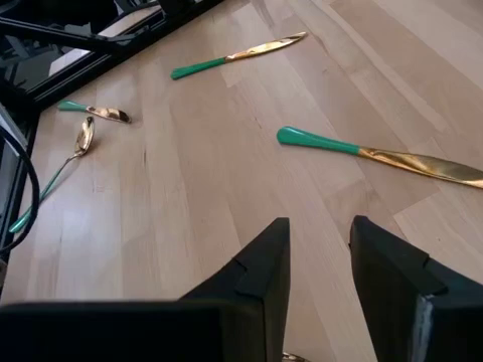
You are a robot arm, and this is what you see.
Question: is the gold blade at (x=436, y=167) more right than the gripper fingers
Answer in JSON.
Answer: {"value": true}

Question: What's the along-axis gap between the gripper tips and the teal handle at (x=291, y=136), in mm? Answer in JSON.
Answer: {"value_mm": 265}

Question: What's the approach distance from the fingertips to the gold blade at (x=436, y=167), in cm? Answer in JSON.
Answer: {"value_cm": 18.0}

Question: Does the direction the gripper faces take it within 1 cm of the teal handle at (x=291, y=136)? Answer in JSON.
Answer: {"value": false}

